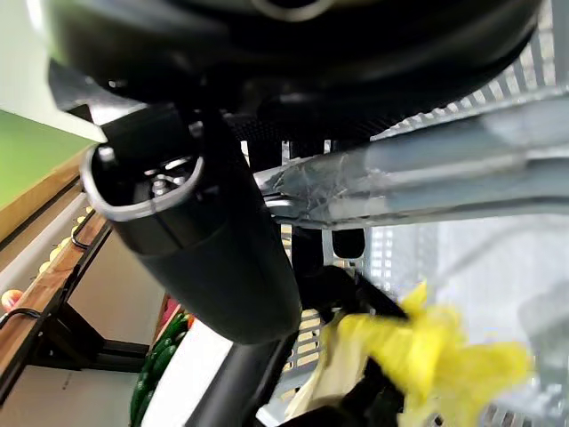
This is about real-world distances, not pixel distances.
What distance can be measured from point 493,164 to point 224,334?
0.284 ft

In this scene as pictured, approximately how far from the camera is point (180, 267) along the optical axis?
0.063 meters

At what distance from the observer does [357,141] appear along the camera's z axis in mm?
85

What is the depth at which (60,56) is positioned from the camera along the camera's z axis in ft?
0.155

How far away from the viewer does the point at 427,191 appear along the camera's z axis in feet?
0.233

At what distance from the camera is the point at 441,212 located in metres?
0.075

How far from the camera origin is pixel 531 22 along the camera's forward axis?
47 mm

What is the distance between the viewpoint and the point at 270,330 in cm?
8.7

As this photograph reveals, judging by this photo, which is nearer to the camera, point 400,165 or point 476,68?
point 476,68

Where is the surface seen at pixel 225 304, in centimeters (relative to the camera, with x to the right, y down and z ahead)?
(-1.6, 2.3, 7.4)

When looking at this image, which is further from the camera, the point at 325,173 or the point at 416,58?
the point at 325,173

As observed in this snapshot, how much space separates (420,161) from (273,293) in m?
0.054

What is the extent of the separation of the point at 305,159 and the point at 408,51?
0.149 feet

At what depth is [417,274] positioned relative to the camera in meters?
0.357

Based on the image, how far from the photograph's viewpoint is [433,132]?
2.77 inches

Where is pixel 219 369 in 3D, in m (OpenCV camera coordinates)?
(-0.033, 0.075, 0.137)

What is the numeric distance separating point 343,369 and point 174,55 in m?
0.188

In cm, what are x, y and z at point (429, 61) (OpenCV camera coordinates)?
(2.7, -2.9, 4.8)

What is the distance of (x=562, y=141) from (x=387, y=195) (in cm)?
3.7

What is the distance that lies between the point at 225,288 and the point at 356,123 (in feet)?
0.174

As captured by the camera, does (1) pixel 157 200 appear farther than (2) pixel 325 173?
No
